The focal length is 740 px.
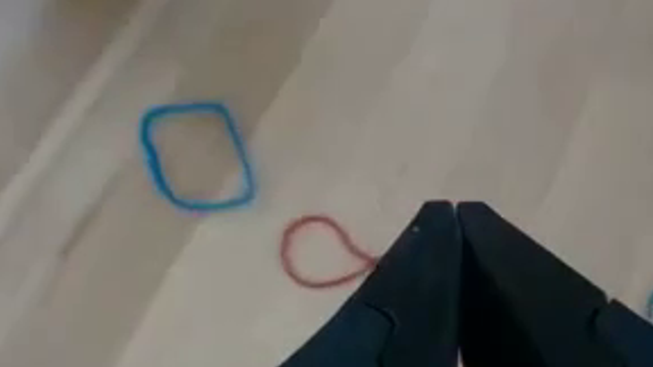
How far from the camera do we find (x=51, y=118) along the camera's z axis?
376mm

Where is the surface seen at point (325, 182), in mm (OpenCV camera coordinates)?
(0, -1, 356)

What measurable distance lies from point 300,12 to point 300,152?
0.260 feet

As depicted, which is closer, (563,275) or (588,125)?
(563,275)

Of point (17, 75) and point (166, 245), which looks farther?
point (17, 75)

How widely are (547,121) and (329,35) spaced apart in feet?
0.392

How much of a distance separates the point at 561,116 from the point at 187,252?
19.2 centimetres

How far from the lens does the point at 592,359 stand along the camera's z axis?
62 mm

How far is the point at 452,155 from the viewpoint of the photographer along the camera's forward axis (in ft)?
1.166

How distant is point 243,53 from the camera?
0.380 metres

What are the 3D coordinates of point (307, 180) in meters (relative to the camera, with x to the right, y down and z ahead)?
(-0.009, -0.002, 0.357)

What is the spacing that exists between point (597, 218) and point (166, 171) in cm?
20.7

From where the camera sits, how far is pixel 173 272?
348 mm

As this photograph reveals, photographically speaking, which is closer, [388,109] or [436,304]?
[436,304]

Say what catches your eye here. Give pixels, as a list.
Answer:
- small red band [327,250]

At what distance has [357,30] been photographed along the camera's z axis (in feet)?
1.245

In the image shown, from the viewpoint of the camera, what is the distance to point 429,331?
0.068 meters

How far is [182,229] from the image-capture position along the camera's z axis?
13.92 inches
